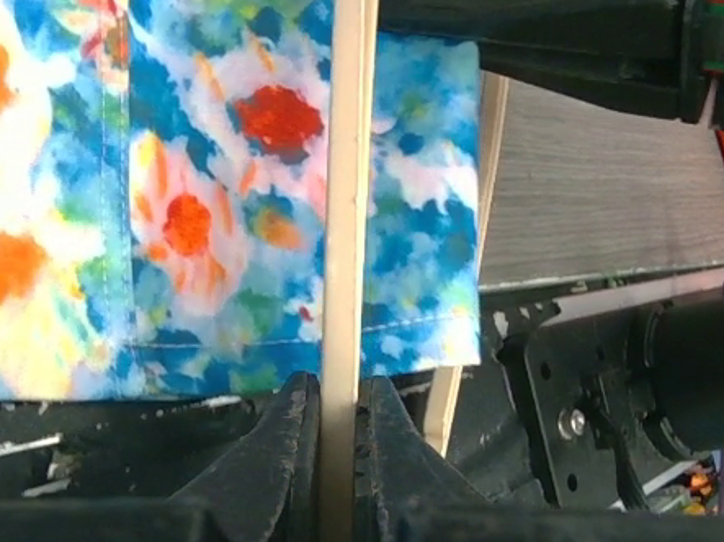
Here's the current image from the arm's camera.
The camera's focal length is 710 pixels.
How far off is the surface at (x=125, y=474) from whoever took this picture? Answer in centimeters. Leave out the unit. 15.1
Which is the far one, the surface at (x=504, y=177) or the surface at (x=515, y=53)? surface at (x=504, y=177)
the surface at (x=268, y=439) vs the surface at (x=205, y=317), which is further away surface at (x=205, y=317)
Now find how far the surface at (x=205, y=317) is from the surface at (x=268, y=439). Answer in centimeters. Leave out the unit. 6.6
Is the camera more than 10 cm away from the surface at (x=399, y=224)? yes
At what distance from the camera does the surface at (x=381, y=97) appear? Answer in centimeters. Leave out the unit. 19.1
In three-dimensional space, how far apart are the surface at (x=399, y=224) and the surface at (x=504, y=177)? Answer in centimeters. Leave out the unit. 11.8
